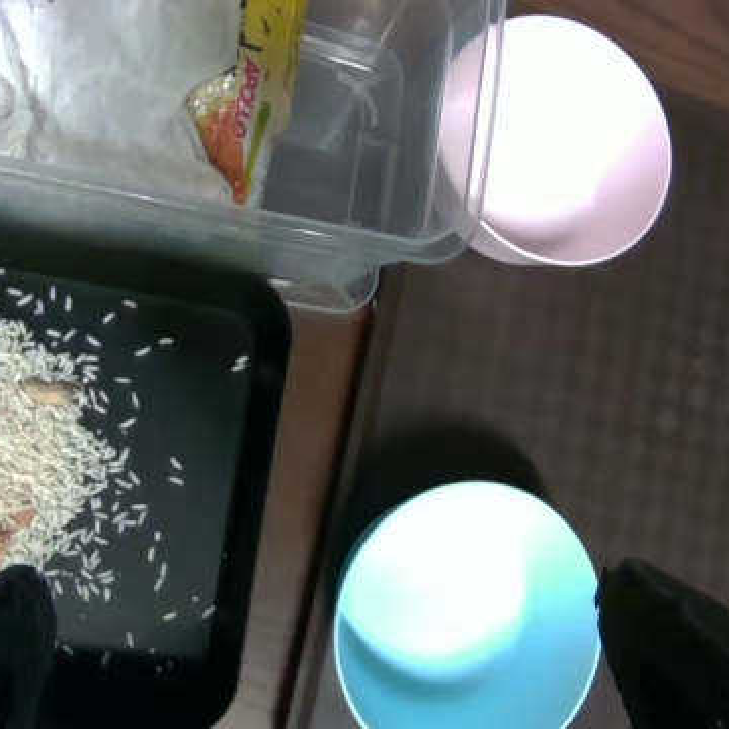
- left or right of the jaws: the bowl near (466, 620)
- Right.
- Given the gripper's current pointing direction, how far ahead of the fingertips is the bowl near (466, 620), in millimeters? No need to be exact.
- About 162 millimeters.
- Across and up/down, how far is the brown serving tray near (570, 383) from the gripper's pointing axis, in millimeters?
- Right by 131 millimeters / down by 89 millimeters.
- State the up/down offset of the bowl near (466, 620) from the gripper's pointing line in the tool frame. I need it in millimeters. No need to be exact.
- Down by 180 millimeters.
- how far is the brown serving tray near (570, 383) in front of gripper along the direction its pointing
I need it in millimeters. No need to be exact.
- About 236 millimeters.
